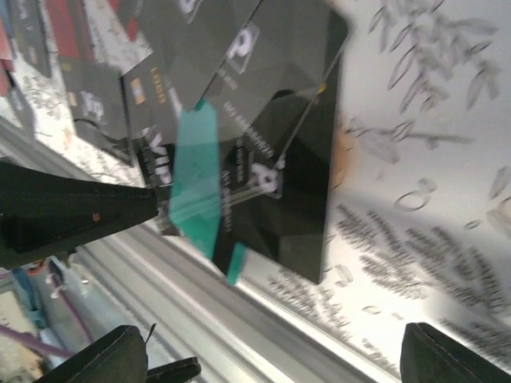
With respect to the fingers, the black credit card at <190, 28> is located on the left.
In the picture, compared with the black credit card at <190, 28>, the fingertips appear lower.
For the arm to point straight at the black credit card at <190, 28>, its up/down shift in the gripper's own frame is 74 millimeters up.
